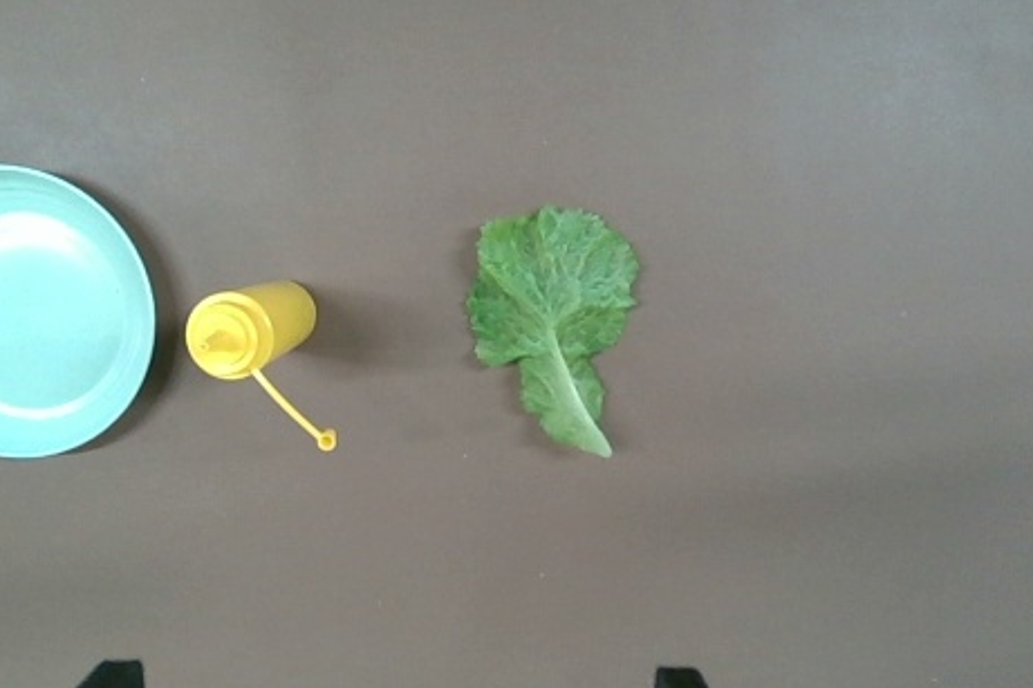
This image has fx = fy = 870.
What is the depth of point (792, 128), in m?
0.58
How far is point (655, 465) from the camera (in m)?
0.62
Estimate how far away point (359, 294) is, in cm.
60.4
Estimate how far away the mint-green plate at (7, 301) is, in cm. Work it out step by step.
Actual span ~ 19.8 cm
Opposite edges: (7, 166), (7, 456)
Apparent span = 456 - 166 = 290 px
Distance = focal length * actual span / apparent span = 870 * 19.8 / 290 = 59.4 cm
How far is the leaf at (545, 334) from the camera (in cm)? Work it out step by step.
Actual span ~ 14.0 cm
Opposite edges: (533, 412), (566, 209)
Apparent span = sqrt((566 - 533)**2 + (412 - 209)**2) = 206 px
Distance = focal length * actual span / apparent span = 870 * 14.0 / 206 = 59.1 cm
